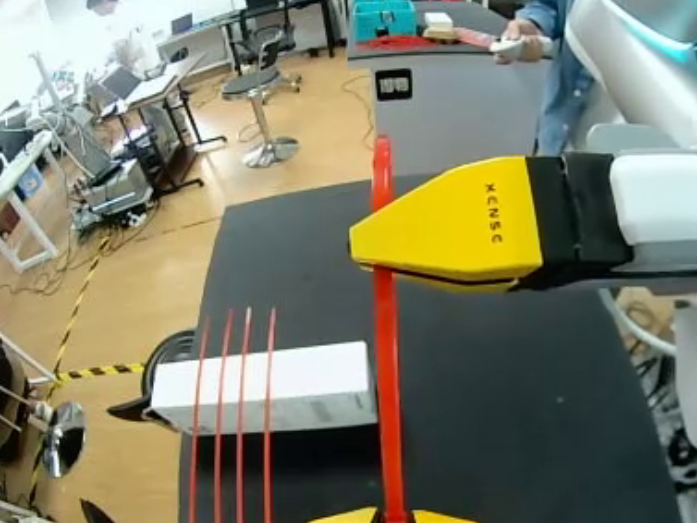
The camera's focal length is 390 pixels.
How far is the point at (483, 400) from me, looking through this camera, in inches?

It's 18.6 in away.

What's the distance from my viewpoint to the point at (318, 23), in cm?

Roughly 389.2 cm from the viewpoint.

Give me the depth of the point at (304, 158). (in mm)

It's roughly 2504 mm from the lens.

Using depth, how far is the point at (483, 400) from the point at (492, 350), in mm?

They're about 81 mm apart.

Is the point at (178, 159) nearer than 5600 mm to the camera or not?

yes

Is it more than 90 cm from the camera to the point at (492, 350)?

no

